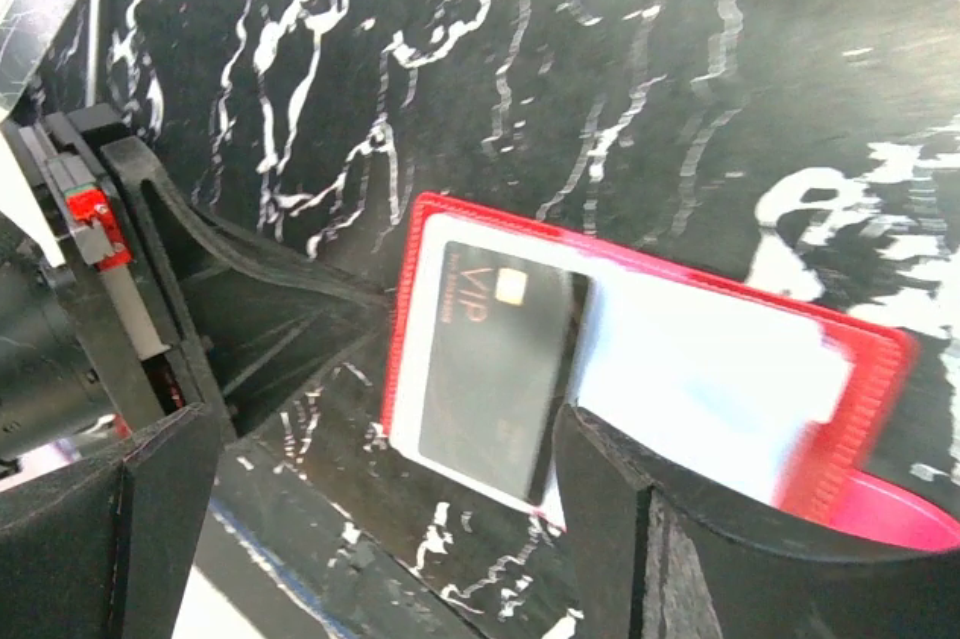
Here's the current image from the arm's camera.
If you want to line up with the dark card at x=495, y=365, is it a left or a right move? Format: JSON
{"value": "right"}

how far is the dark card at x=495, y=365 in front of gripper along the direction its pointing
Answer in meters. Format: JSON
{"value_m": 0.057}

